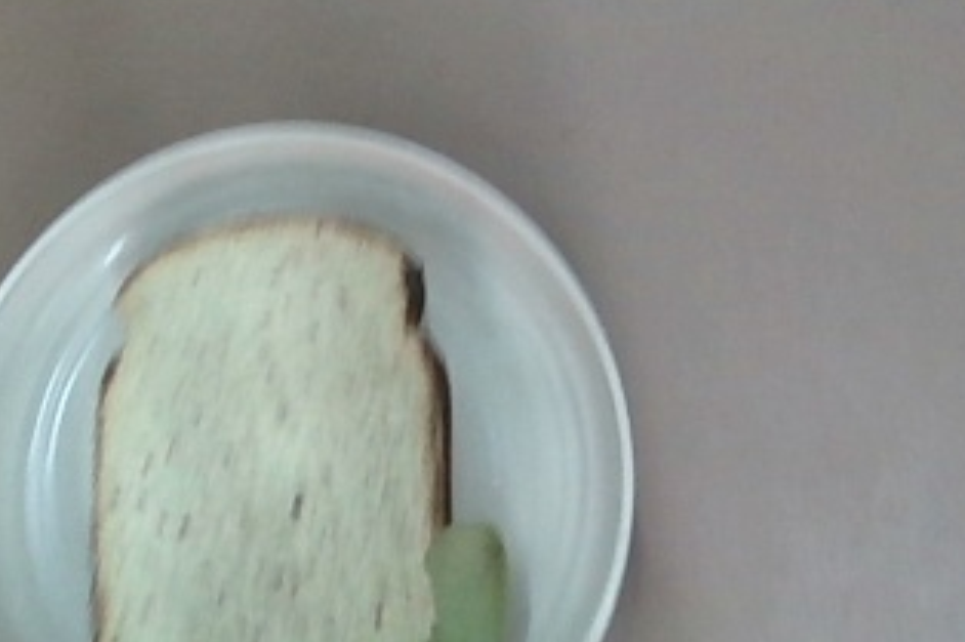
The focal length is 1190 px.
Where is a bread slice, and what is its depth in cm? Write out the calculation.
Pixel: (275, 394)
Opposite edges: (96, 460), (447, 460)
Span in the image = 447 − 96 = 351 px
True span ≈ 9.9 cm
Distance from the camera = focal length × true span ÷ span in the image = 1190 × 9.9 ÷ 351 = 33.6 cm
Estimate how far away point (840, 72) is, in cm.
35.1
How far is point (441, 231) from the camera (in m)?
0.34
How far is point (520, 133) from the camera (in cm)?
35.7
